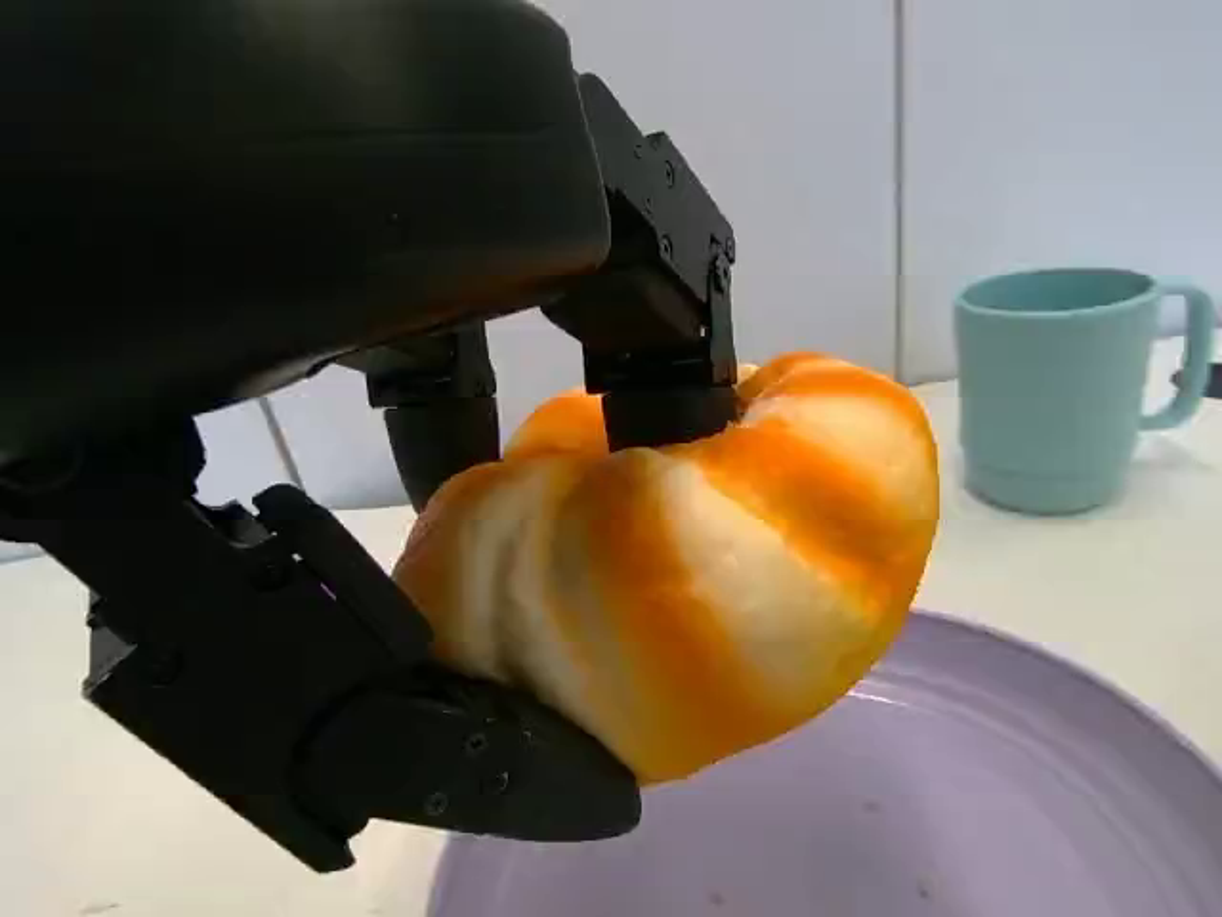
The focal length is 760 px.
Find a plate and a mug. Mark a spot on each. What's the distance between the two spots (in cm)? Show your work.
Plate: at (953, 801), depth ~ 21.7 cm
Mug: at (1058, 384), depth ~ 32.0 cm
Difference in the image plane ~ 16.0 cm
Depth difference = 32.0 - 21.7 = 10.3 cm
Total distance = sqrt(difference in the image plane**2 + depth difference**2) = sqrt(16.0**2 + 10.3**2) = 19.0 cm
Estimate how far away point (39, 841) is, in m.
0.271
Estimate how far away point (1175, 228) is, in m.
0.480
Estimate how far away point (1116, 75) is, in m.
0.425
